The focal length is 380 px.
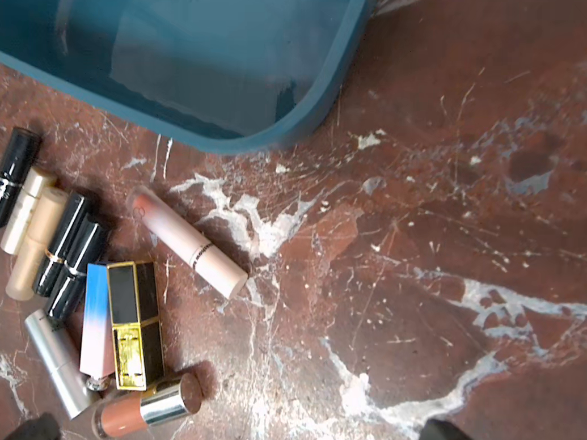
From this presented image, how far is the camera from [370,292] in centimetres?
21.6

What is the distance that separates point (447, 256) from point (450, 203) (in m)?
0.024

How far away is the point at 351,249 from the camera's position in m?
0.218

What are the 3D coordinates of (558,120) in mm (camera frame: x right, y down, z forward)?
(119, -43, 196)

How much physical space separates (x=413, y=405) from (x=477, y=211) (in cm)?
9.8

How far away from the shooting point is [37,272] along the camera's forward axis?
0.840 ft

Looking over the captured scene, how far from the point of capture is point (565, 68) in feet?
0.641

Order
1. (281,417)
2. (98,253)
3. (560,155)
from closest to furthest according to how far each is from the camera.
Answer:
1. (560,155)
2. (281,417)
3. (98,253)

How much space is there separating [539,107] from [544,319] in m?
0.092

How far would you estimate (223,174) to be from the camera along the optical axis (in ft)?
0.780

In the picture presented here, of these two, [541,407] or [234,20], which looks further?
[234,20]

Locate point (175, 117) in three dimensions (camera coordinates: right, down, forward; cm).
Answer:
(-7.8, -6.2, 23.9)

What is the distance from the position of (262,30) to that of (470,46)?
0.111 metres

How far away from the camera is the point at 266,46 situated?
227mm

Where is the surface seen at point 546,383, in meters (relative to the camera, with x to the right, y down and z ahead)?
(0.114, 0.070, 0.198)

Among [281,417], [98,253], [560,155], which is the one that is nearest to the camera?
[560,155]

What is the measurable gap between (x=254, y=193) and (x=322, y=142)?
0.049 metres

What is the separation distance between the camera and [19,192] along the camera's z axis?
0.273 metres

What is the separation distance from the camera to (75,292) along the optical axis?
0.250 metres

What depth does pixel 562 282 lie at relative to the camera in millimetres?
197

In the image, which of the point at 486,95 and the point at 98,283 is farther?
the point at 98,283

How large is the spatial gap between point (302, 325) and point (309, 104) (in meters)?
0.122
